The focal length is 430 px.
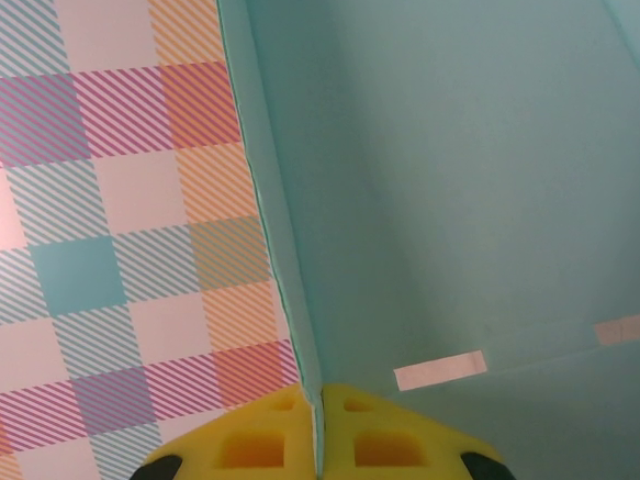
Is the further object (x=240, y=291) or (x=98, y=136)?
(x=240, y=291)

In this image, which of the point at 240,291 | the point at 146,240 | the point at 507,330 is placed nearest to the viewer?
the point at 507,330

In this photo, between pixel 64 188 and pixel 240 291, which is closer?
pixel 64 188

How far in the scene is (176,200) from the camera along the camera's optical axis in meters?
0.497

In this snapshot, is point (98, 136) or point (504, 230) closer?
point (504, 230)

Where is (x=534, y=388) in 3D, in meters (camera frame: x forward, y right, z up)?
(0.126, 0.063, -0.044)

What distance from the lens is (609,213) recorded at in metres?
0.131

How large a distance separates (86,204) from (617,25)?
0.492 meters

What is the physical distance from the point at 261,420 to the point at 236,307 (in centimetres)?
48.9

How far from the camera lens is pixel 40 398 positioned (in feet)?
1.724

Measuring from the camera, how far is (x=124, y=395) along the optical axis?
1.804ft

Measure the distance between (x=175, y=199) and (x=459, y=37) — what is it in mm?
417

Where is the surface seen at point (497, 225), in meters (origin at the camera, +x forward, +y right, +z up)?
(0.131, 0.054, 0.004)

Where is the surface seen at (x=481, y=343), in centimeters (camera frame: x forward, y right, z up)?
(12.8, 4.8, -3.1)

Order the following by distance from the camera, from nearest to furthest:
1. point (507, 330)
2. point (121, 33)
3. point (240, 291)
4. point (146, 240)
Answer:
point (507, 330) → point (121, 33) → point (146, 240) → point (240, 291)

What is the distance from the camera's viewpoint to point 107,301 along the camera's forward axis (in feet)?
1.676

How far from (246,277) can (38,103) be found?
29.1 cm

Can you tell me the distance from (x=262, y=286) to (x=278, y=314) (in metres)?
0.046

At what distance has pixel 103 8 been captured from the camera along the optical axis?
429 mm

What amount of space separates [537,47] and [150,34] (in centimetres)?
42.2

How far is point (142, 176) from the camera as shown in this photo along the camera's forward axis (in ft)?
1.578

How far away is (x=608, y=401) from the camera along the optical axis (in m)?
0.124

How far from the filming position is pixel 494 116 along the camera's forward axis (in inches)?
5.26
